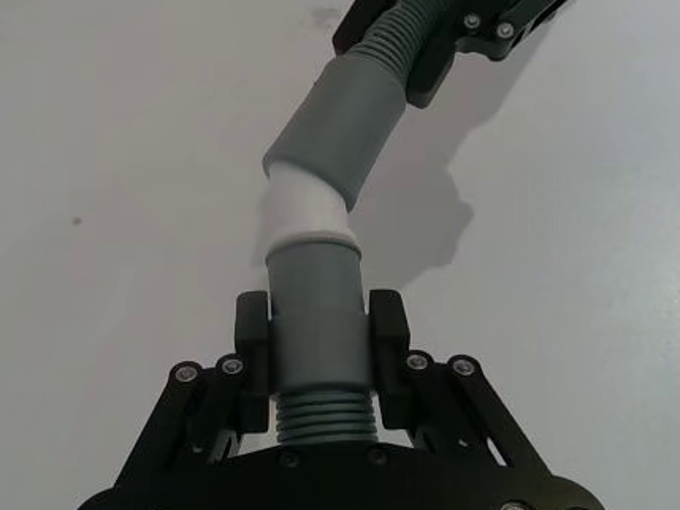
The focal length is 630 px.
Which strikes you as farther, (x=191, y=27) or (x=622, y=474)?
(x=191, y=27)

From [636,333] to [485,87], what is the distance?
0.483ft

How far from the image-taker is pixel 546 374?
253 millimetres

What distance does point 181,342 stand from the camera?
0.266m

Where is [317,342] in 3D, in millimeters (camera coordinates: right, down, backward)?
(-5, 20, -144)

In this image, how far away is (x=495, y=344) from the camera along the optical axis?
25.9 centimetres

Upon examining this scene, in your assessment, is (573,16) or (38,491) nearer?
(38,491)

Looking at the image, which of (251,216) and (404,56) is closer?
(404,56)

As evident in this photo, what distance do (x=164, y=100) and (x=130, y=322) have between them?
0.137m

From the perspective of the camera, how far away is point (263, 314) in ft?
0.493

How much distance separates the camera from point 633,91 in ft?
1.067

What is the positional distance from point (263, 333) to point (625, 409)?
0.541 ft

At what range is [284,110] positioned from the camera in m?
0.334

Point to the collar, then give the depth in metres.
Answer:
[338,130], 0.164 metres

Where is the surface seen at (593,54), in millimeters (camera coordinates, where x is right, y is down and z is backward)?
(136, -108, -340)

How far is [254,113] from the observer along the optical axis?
335mm

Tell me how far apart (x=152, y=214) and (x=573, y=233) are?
19.7 cm

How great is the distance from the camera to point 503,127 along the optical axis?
31.8cm
